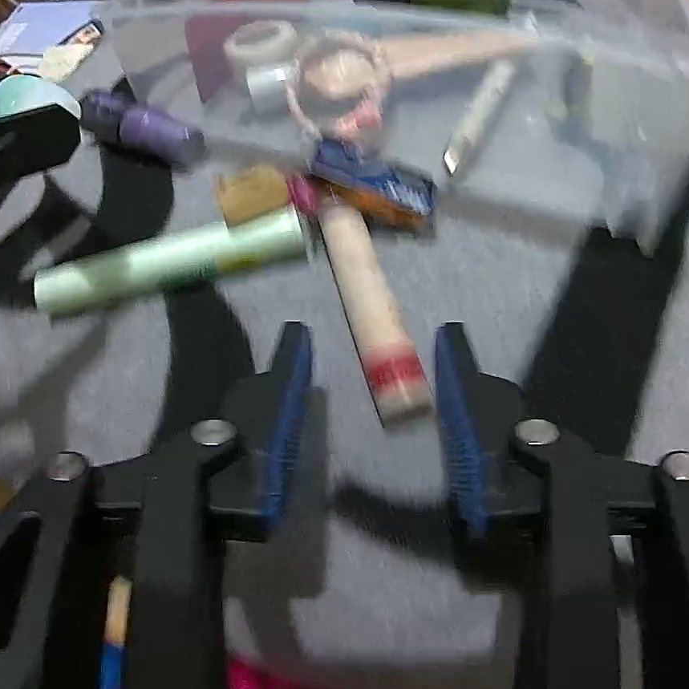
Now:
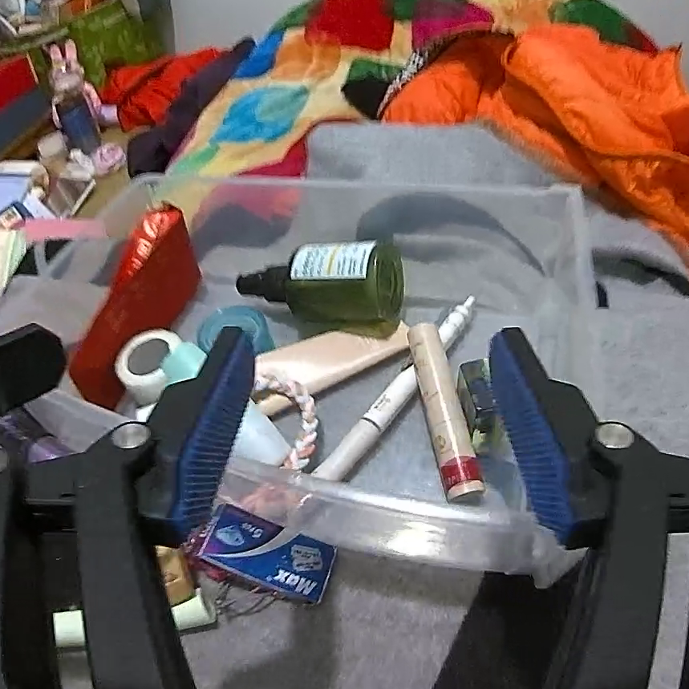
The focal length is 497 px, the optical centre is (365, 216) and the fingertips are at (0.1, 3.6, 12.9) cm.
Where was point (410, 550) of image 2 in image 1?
[510, 190]
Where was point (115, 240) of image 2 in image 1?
out of view
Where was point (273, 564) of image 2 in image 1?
[379, 177]
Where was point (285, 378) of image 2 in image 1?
[398, 60]
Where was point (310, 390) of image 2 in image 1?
[419, 72]
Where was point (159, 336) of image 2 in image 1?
[272, 24]
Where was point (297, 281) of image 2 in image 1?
out of view
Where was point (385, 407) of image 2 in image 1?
[491, 93]
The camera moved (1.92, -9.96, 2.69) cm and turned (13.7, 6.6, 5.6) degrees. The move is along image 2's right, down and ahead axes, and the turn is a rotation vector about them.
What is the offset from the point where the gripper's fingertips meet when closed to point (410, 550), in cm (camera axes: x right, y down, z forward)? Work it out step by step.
Same point in image 1: (510, 190)
Lens distortion: too large to triangulate
Estimated depth ≈ 15.5 cm
Right of the camera ≈ 1.7 cm
Down from the camera ≈ 12.5 cm
From the fingertips = (right, down, depth) - fingertips = (1.7, 12.5, 15.5) - (0.1, 3.6, 12.9) = (1.6, 8.9, 2.6) cm
Would the fingertips close on that exact spot? no
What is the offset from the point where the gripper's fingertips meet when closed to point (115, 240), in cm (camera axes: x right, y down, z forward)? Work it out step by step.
Same point in image 1: out of view, so can't triangulate
Estimated depth ≈ 26.6 cm
Right of the camera ≈ -14.7 cm
Down from the camera ≈ 1.4 cm
From the fingertips = (right, down, depth) - fingertips = (-14.7, 1.4, 26.6) - (0.1, 3.6, 12.9) = (-14.8, -2.2, 13.7) cm
Would the fingertips close on that exact spot? no
